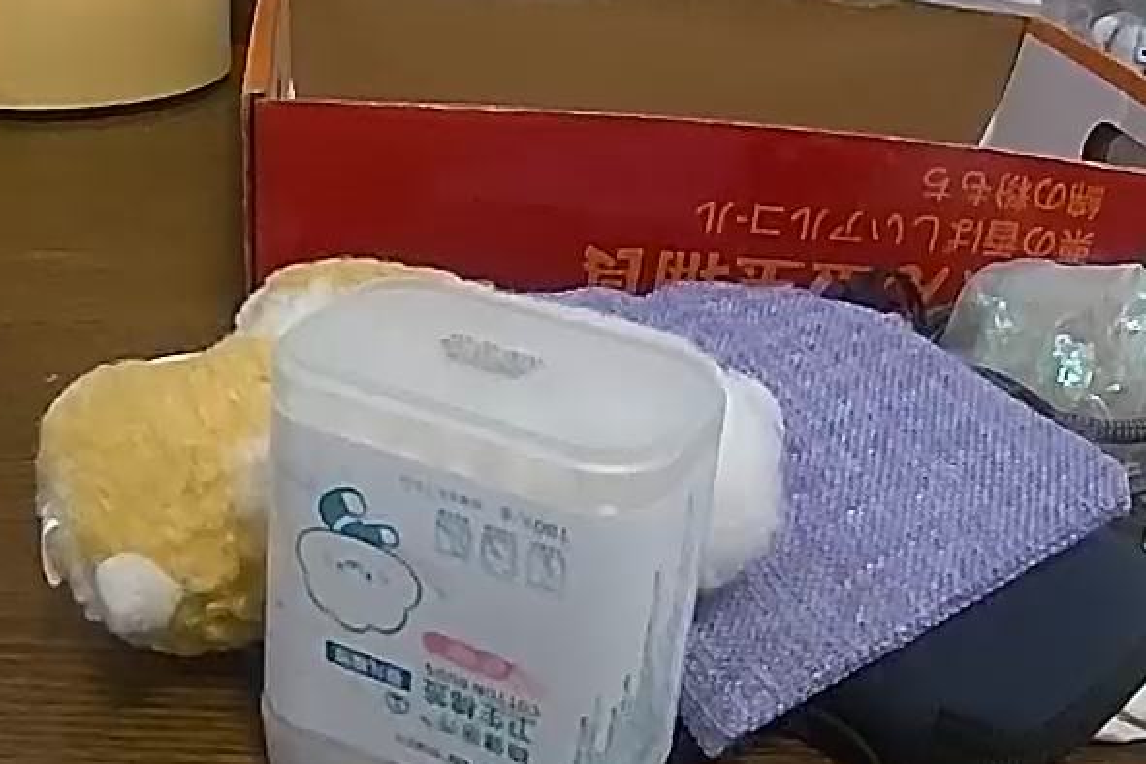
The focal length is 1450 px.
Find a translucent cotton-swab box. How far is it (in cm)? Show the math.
Location: (477, 592)
Edges: (268, 561), (692, 621)
Size in pixels = √((692 − 268)² + (621 − 561)²) = 428 px
True size ≈ 6.5 cm
Distance from the camera = focal length × true size / size in pixels = 1450 × 6.5 / 428 = 22.0 cm
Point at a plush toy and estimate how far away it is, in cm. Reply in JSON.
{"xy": [163, 505], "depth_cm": 24.6}
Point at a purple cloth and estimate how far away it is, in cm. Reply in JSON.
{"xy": [871, 476], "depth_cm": 27.4}
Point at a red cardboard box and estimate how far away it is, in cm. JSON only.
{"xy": [755, 223], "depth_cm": 37.4}
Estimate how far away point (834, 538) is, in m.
0.27
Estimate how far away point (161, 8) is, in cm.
57.1
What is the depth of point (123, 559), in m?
0.24
